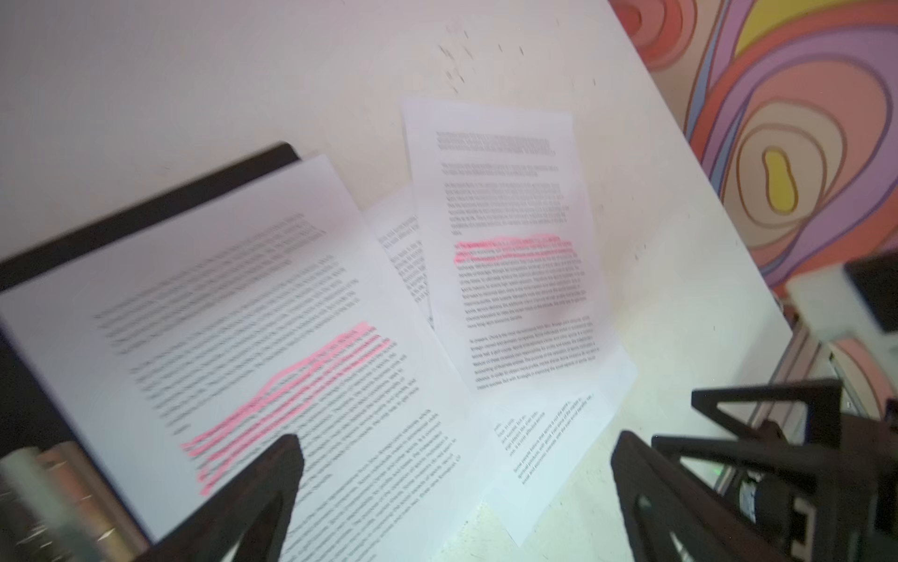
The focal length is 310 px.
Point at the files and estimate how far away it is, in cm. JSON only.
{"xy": [438, 301], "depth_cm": 28.1}
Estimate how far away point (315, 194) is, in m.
0.26
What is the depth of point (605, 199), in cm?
38.1
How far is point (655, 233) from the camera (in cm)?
40.2
